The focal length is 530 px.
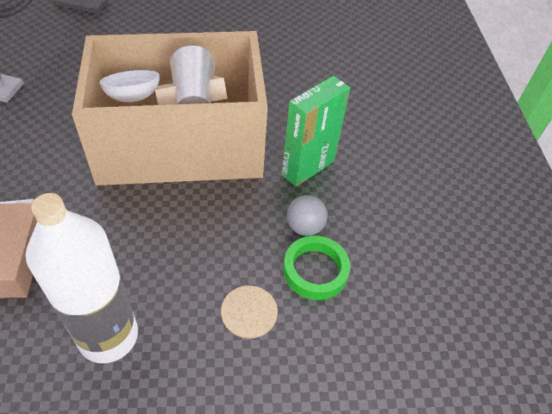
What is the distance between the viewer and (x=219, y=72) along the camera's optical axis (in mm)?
989

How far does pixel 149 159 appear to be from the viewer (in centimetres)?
88.9

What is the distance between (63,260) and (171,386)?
0.275 metres

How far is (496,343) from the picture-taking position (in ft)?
2.600

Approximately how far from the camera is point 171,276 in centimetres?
82.4

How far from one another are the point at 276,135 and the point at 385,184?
0.746 feet

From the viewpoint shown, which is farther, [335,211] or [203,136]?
[335,211]

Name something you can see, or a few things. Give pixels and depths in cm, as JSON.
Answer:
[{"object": "coaster", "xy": [248, 311], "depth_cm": 79.2}, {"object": "box", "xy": [314, 129], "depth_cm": 86.0}, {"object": "ball", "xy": [307, 215], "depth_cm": 83.8}, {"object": "bowl", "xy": [128, 80], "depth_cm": 92.8}]

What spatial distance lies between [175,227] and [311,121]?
11.27 inches

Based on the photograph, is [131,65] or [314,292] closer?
[314,292]

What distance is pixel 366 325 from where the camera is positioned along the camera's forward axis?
2.612 ft

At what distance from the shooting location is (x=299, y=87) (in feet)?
3.661

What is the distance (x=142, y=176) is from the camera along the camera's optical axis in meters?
0.920

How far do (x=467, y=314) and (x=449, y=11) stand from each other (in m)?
0.828

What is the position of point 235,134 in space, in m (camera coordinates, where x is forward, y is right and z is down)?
(0.865, -0.066, -0.119)

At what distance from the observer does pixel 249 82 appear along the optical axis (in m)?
0.985

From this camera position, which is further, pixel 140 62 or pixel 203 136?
pixel 140 62

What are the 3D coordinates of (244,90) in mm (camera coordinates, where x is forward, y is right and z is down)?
(1032, -62, -228)
